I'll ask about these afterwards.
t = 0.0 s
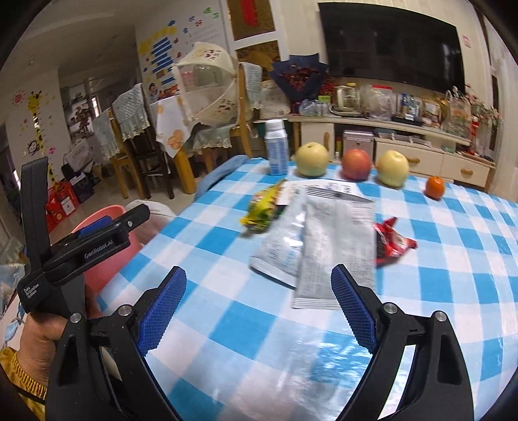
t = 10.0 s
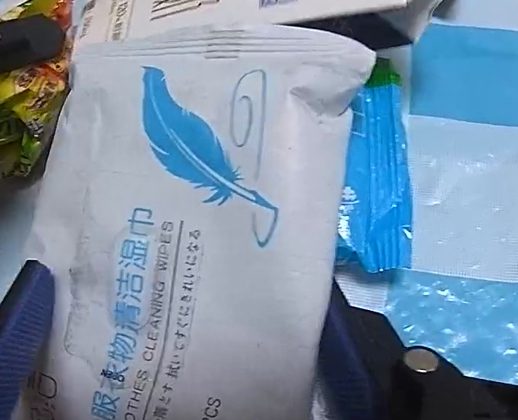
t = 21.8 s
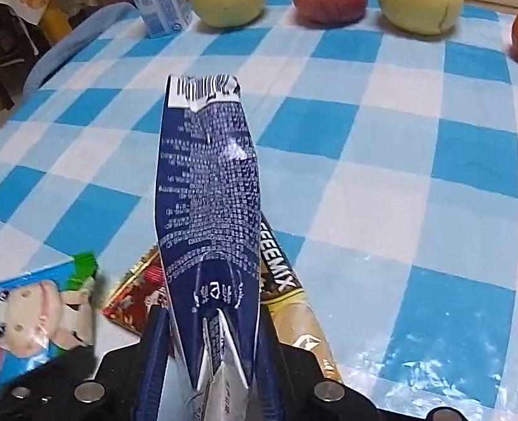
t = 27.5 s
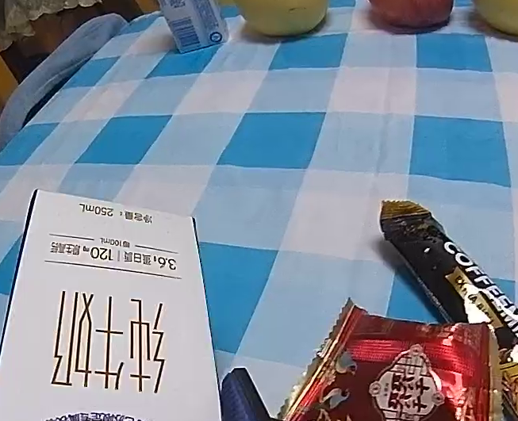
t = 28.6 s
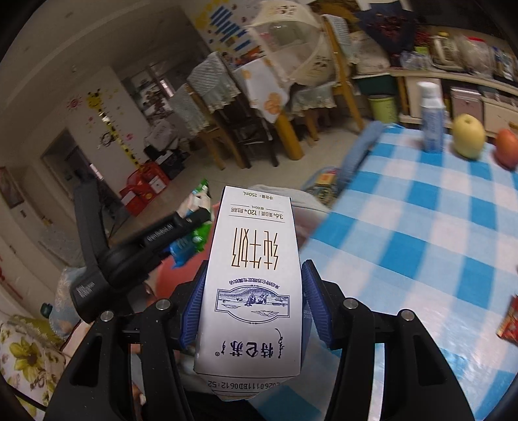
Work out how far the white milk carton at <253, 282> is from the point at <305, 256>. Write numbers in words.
Eighteen centimetres.
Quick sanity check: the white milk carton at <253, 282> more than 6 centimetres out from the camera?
Yes.
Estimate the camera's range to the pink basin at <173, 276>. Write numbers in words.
Thirty-four centimetres.
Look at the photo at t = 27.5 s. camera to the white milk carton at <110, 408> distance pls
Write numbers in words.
Ten centimetres.
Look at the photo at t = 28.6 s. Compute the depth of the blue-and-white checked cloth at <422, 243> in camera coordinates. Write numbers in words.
Nineteen centimetres.
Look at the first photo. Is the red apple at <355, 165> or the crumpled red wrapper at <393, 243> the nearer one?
The crumpled red wrapper.
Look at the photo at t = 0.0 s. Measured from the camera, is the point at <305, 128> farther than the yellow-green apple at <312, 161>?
Yes.
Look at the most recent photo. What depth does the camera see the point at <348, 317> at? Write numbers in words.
Seven centimetres.
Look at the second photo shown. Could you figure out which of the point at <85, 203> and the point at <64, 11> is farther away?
The point at <64, 11>.
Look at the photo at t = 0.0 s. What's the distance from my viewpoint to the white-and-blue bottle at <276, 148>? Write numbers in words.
Forty-five centimetres.
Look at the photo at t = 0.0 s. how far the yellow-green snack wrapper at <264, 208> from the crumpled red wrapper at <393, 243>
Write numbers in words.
Nineteen centimetres.
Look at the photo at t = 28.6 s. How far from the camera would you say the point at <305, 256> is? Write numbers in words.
Twenty-seven centimetres.
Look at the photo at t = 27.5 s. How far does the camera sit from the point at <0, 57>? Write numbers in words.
One hundred twenty-eight centimetres.
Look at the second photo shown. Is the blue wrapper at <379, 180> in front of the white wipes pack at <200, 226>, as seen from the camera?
No.
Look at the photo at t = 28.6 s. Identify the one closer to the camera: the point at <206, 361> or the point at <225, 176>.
The point at <206, 361>.
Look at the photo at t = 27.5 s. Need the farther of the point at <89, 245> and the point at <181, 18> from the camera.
The point at <181, 18>.
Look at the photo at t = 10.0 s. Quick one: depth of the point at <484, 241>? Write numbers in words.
Thirteen centimetres.
